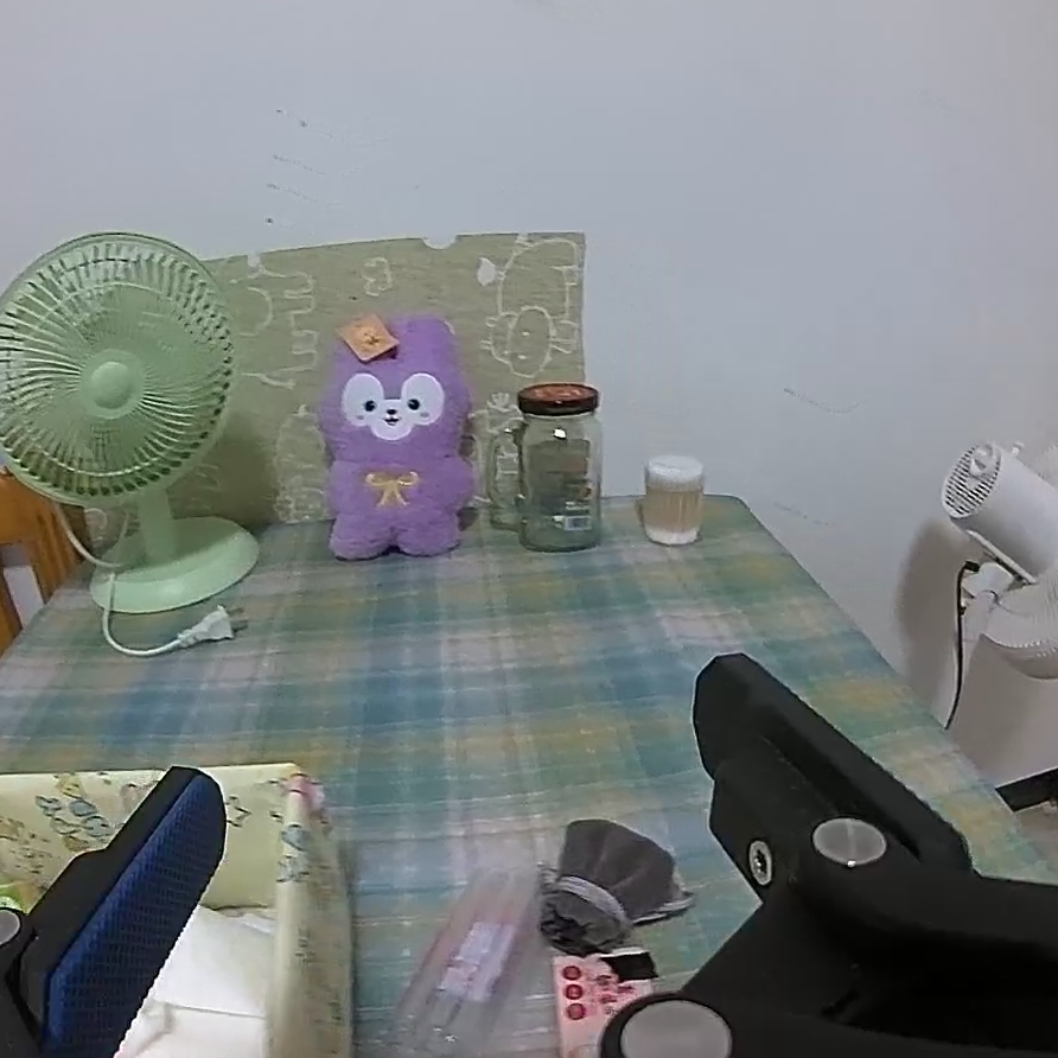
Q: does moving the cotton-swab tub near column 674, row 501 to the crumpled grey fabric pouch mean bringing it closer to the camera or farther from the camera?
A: Closer
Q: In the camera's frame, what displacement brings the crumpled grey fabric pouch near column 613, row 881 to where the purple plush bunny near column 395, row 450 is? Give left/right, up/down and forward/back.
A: 15.0 centimeters to the left, 23.6 centimeters up, 34.1 centimeters forward
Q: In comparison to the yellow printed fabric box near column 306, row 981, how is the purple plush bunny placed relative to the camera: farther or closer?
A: Farther
